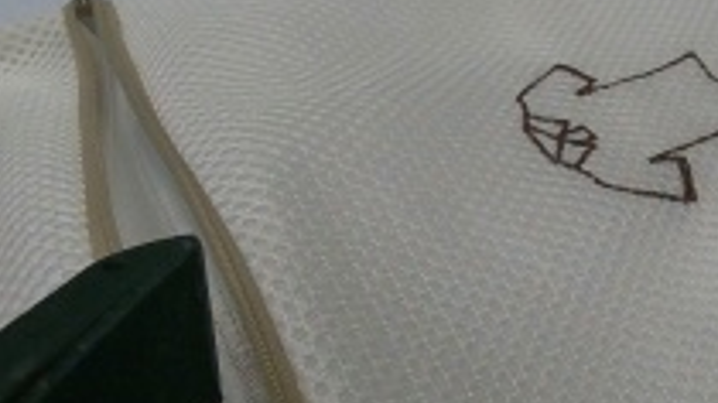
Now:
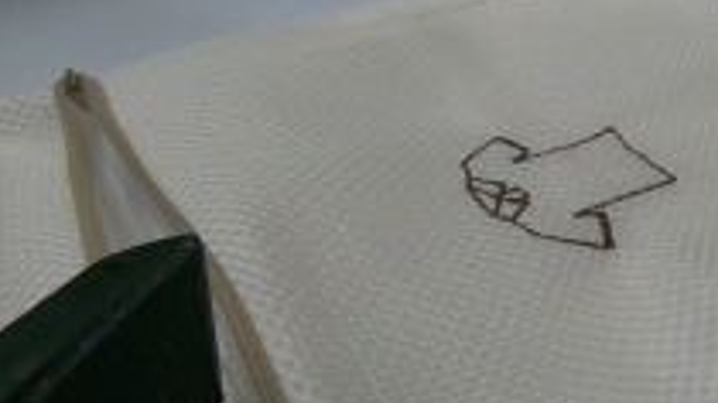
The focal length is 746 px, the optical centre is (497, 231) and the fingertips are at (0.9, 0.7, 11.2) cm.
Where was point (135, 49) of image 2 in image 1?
out of view
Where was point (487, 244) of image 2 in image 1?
[546, 197]
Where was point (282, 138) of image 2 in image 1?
[310, 70]
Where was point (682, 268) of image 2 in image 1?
out of view
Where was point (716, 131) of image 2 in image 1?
out of view
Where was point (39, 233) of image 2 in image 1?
[43, 181]
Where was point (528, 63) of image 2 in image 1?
out of view
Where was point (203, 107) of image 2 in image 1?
[223, 33]
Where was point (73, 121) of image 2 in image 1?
[85, 49]
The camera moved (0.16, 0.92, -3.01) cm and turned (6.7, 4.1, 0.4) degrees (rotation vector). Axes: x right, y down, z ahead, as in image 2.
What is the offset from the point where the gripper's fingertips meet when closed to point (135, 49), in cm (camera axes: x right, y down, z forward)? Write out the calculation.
Match in image 1: out of view, so can't triangulate
Depth by eye ≈ 31.2 cm
Right of the camera ≈ -15.3 cm
Down from the camera ≈ -7.7 cm
Offset = (right, down, depth) - fingertips = (-15.3, -7.7, 31.2) - (0.9, 0.7, 11.2) = (-16.2, -8.4, 20.0) cm
Between the fingers? no
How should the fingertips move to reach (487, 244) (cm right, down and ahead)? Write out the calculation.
Match in image 1: (546, 197)
Lens distortion: small
Without the rotation = (546, 197) rotated by (-6.7, -4.1, -0.4) degrees = (493, 284)
Disparity in y = 284 - 244 = 40 px
Pixels from centre = 284 - 231 = 53 px
Depth = (focal length × move down - pixels from centre × move ahead) / disparity = (746 × 0.92 - 53 × (-3.01)) / 40 = (686.32 - (-159.53)) / 40 = 845.85 / 40 = 21.1 cm
Right of the camera = (x - centre x) × depth / focal length = (487 - 497) × 21.1 / 746 = -0.3 cm
Down from the camera = (y - centre y) × depth / focal length = (244 - 231) × 21.1 / 746 = 0.4 cm
Offset = (right, down, depth) - fingertips = (-0.3, 0.4, 21.1) - (0.9, 0.7, 11.2) = (-1.2, -0.3, 9.9) cm
Between the fingers? no
